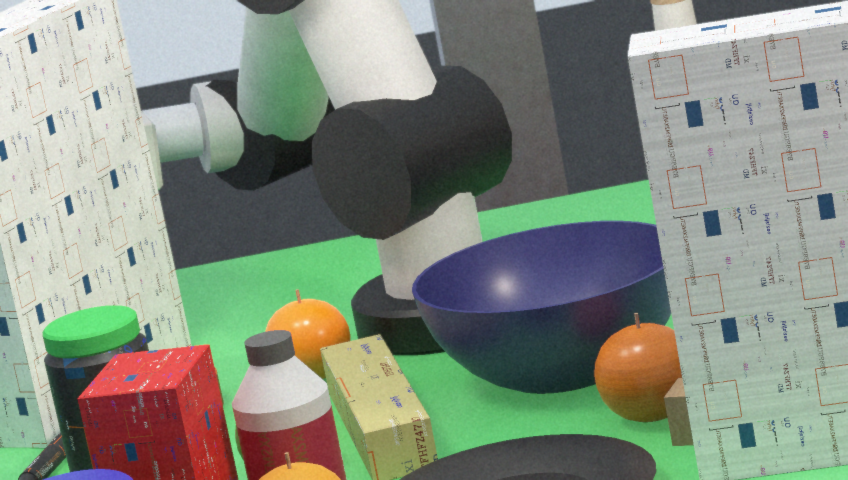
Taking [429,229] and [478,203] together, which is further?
[478,203]

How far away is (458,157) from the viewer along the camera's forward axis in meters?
2.206

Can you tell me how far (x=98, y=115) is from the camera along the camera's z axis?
7.355 ft

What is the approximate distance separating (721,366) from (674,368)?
4.71 inches

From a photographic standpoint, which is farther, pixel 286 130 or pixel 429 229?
pixel 286 130

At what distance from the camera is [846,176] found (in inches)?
71.36

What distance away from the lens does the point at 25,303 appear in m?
2.158

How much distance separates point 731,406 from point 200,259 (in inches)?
129.11

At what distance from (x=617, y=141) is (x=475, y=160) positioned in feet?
10.236

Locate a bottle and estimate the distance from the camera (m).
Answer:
[283, 410], 1.892 m

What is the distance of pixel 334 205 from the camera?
2239 millimetres

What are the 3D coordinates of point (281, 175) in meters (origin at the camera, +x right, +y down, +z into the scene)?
(-0.122, -0.055, 2.617)

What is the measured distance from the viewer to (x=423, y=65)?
2226mm

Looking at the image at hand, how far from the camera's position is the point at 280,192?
17.770ft

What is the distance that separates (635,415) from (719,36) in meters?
0.296

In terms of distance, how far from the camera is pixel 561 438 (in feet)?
6.443

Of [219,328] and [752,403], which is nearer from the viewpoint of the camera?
[752,403]

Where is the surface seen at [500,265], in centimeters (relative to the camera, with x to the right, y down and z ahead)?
(5.5, 1.8, 219.4)

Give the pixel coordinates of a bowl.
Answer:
(540, 279)
